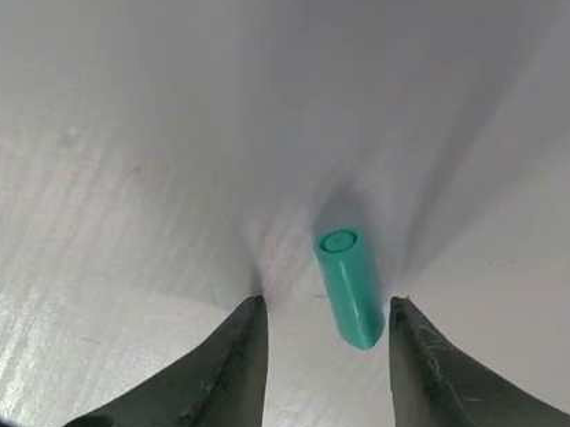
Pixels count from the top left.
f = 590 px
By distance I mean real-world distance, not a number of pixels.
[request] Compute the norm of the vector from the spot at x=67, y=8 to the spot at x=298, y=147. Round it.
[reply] about 5 centimeters
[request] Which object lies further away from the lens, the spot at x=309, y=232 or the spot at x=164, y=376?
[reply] the spot at x=309, y=232
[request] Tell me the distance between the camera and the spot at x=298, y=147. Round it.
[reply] about 13 centimeters
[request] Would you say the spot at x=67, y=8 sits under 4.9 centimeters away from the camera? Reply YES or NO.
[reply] NO
